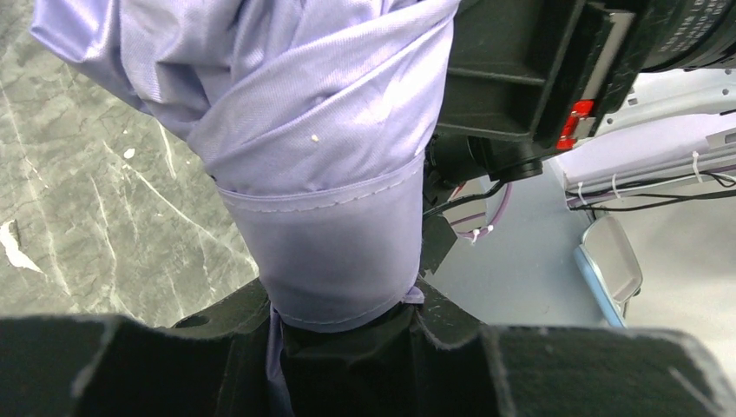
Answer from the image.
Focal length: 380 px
From the camera's point of view, which is nearer: the spot at (62, 165) or the fabric roll at (321, 175)? Reply in plain English.
Of the spot at (62, 165) and the fabric roll at (321, 175), nearest the camera position is the fabric roll at (321, 175).
From the camera's point of view, which is nearer: the spot at (720, 154) or the spot at (498, 41)? Reply in plain English.
Of the spot at (720, 154) and the spot at (498, 41), nearest the camera position is the spot at (498, 41).
From the camera's point of view, which is nearer: the spot at (312, 113) or the spot at (701, 96)? Reply in plain English.
Of the spot at (312, 113) and the spot at (701, 96), nearest the camera position is the spot at (312, 113).
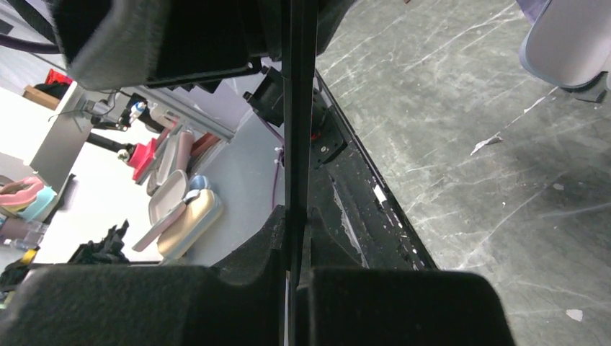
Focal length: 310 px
From the camera's point of view, which is nearer: the spot at (14, 111) or the shaft at (299, 130)? Reply in plain English.
Of the spot at (14, 111) and the shaft at (299, 130), nearest the camera position is the shaft at (299, 130).
From the camera's point of view, which is nearer: the spot at (566, 64) or the spot at (99, 228)? Reply in plain English.
Of the spot at (566, 64) and the spot at (99, 228), nearest the camera position is the spot at (566, 64).
From the camera's point of view, which is nearer: the spot at (351, 102) or the lilac rounded case at (565, 40)? Reply in plain English.
Of the spot at (351, 102) and the lilac rounded case at (565, 40), nearest the camera position is the lilac rounded case at (565, 40).
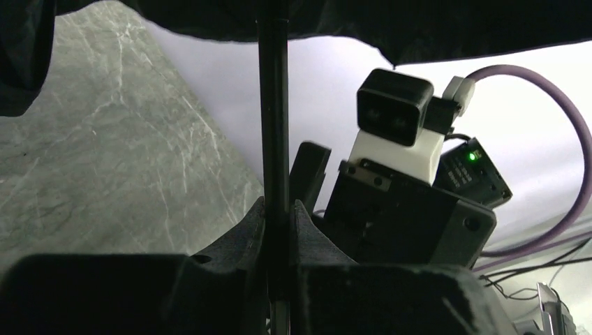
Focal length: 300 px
From the camera's point of view, which is nearer: the spot at (105, 60) or the shaft at (274, 125)? Reply in plain English.
Of the spot at (105, 60) and the shaft at (274, 125), nearest the camera position is the shaft at (274, 125).
From the camera's point of view, which is nearer: the spot at (464, 130) or the spot at (403, 301)? Reply in plain English.
Of the spot at (464, 130) and the spot at (403, 301), nearest the camera position is the spot at (403, 301).
From the camera's point of view, which is nearer: the spot at (142, 24) or the spot at (269, 202)? Reply in plain English.
Of the spot at (142, 24) and the spot at (269, 202), nearest the camera position is the spot at (269, 202).
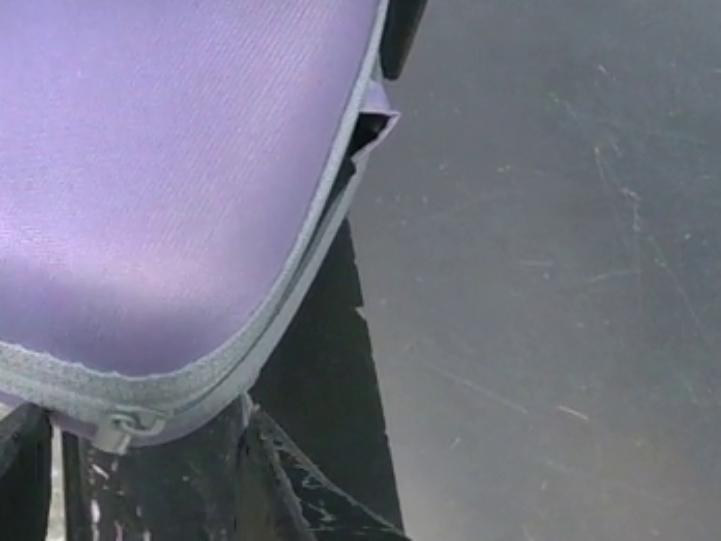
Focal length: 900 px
From the camera's point of view, which is nearer: the case at (131, 133) or the spot at (286, 513)? Reply in plain English.
Of the case at (131, 133) and the spot at (286, 513), nearest the camera position is the spot at (286, 513).
From the camera's point of view, which is nearer: the spot at (363, 100) or the spot at (162, 135)? Reply in plain English.
Of the spot at (363, 100) and the spot at (162, 135), nearest the camera position is the spot at (162, 135).
From the camera's point of view, which is nearer: the spot at (568, 529) or the spot at (591, 42)? Reply in plain English.
Of the spot at (568, 529) and the spot at (591, 42), nearest the camera position is the spot at (568, 529).
